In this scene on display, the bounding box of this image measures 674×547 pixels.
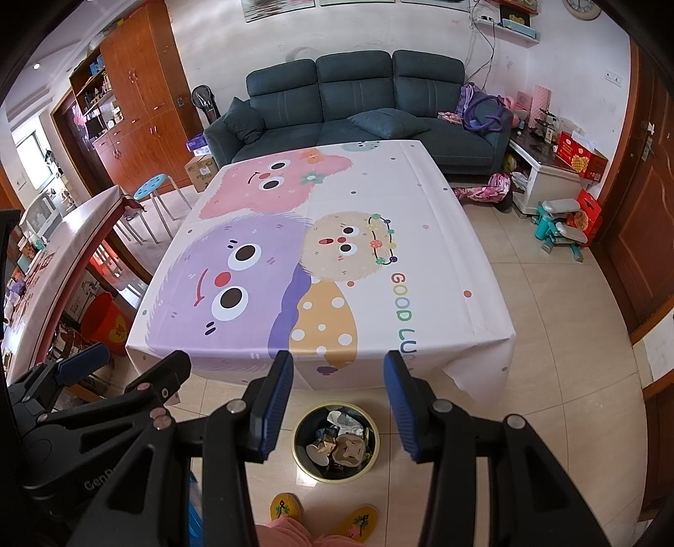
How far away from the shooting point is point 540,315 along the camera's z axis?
3.136 ft

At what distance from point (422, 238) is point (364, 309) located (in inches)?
6.77

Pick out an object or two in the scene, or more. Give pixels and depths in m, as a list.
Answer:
- cartoon-monster tablecloth [319,261]: 0.414 m

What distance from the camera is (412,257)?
1.299 ft

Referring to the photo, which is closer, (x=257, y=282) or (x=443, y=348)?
(x=443, y=348)

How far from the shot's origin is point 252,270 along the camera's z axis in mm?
422

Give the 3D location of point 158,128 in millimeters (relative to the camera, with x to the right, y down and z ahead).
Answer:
(-1719, -1542, 1649)

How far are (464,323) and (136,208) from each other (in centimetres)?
142.6

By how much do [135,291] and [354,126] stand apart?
193.4cm

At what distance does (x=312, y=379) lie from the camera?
396mm

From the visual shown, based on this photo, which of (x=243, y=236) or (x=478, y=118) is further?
(x=478, y=118)

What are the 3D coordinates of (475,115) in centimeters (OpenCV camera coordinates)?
(96.6, -122.6, 130.8)

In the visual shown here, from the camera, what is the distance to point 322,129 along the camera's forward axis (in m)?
1.64

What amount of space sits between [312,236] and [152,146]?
263.1 cm

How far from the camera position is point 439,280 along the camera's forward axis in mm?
364

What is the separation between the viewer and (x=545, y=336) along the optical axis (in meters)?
0.89

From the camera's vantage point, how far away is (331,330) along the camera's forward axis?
336 millimetres

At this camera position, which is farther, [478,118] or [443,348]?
[478,118]
